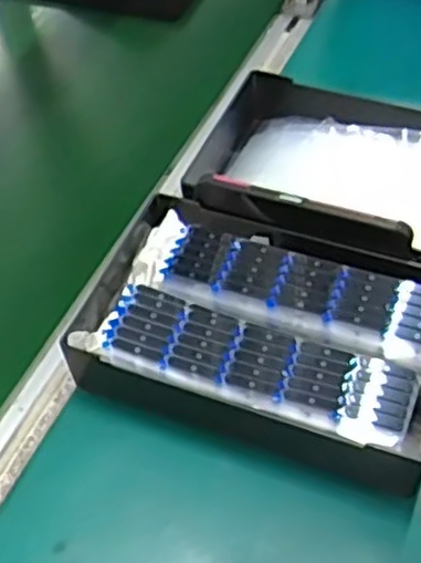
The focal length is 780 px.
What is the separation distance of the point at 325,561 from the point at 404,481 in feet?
0.239

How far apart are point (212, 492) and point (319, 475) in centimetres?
7.3

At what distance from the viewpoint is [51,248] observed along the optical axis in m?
0.717

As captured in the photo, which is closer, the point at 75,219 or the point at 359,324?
the point at 359,324

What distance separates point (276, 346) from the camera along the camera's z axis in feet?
1.681

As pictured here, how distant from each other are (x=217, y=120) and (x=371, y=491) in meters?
0.357

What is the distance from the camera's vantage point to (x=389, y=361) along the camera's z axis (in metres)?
0.511

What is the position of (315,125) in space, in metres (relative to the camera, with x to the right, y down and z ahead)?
(0.090, -0.132, 0.688)

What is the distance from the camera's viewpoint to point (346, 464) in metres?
0.511

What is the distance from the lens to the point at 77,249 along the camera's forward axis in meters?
0.719

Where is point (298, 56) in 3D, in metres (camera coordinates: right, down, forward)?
(0.091, -0.229, 0.833)

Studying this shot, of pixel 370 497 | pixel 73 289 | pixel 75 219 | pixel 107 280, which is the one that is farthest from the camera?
pixel 75 219

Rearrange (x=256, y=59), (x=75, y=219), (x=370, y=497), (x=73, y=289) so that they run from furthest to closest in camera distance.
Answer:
(x=256, y=59) → (x=75, y=219) → (x=73, y=289) → (x=370, y=497)

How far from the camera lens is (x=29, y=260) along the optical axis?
2.312ft

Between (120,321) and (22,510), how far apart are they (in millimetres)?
143

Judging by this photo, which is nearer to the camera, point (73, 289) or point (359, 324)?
point (359, 324)

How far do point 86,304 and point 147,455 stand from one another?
0.126m

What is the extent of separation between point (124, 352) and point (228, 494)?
0.386 ft

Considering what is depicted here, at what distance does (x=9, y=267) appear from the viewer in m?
0.698

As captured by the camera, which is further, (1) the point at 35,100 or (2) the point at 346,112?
(1) the point at 35,100

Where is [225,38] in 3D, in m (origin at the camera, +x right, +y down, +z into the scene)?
(0.016, -0.258, 0.866)

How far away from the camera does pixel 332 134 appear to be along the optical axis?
2.219 feet

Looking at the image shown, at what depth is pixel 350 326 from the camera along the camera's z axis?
1.706 feet
